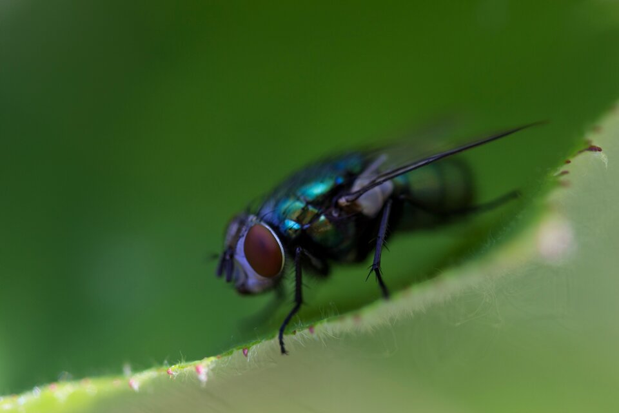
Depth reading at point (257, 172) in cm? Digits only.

3.3

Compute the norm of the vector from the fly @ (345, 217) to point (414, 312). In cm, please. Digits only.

0.9

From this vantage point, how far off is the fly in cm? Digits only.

2.9

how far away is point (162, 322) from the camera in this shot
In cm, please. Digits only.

3.0

